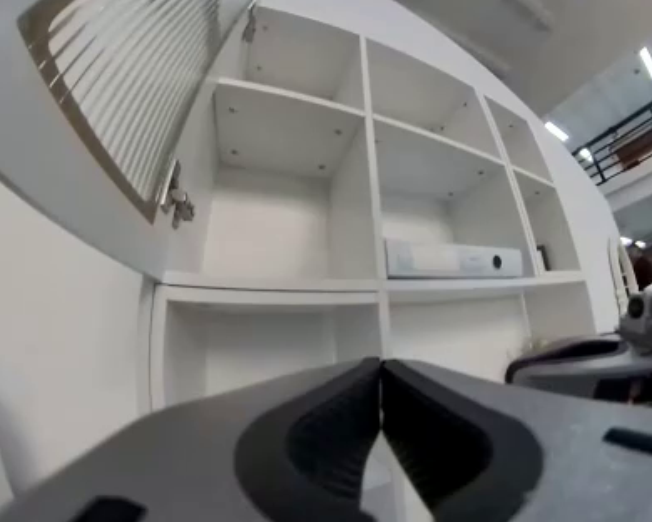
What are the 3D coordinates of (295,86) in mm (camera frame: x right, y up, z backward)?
(-116, 522, -673)

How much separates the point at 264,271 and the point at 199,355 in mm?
206

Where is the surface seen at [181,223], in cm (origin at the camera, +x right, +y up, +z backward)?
(-20.2, 4.8, -34.1)

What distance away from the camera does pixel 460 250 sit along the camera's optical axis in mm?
381

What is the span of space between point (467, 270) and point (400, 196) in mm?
374

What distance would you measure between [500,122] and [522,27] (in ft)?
18.42

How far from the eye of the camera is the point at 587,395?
92mm

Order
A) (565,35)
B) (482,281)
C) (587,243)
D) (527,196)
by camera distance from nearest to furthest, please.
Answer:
1. (482,281)
2. (527,196)
3. (587,243)
4. (565,35)

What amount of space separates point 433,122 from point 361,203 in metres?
0.63

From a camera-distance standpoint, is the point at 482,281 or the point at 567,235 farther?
the point at 567,235

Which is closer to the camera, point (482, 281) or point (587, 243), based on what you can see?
point (482, 281)

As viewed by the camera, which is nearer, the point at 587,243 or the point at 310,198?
the point at 310,198

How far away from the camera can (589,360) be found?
9.8 cm

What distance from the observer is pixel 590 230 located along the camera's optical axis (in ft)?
3.57

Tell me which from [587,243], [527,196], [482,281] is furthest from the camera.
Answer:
[587,243]

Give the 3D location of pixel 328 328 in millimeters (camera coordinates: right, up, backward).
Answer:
(3, -147, -551)

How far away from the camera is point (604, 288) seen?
95.3 centimetres

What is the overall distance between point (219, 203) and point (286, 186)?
160 mm

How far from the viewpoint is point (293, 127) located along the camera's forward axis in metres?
0.46

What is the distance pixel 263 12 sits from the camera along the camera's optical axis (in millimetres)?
450

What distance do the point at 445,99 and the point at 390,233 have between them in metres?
0.50

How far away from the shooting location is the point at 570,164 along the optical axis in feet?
4.25

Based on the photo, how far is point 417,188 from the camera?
0.66m
